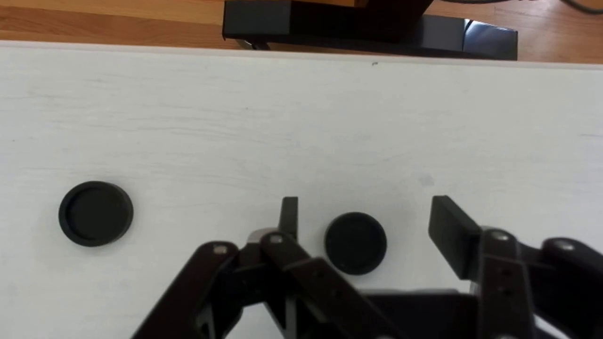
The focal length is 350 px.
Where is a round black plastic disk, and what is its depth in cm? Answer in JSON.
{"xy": [95, 210], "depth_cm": 16.6}
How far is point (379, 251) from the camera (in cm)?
17.4
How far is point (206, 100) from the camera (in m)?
0.179
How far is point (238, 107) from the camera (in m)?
0.180
